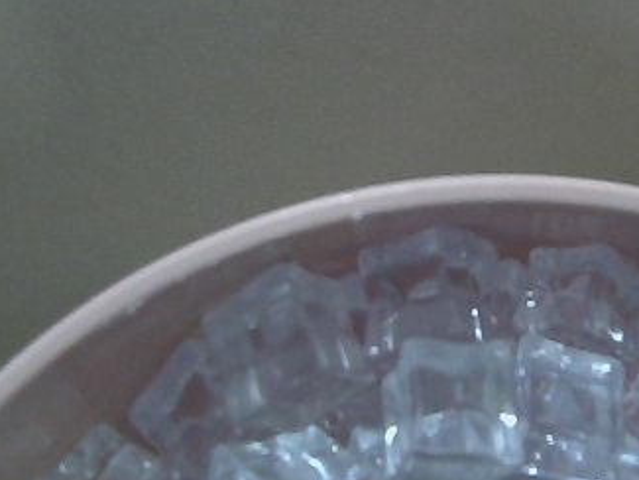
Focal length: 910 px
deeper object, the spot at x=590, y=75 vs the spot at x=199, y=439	The spot at x=590, y=75
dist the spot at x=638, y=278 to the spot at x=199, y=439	3.5 in
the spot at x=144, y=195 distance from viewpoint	8.7 in
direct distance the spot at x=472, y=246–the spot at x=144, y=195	3.4 in
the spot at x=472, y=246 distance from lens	6.8 in
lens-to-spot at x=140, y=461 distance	7.1 in
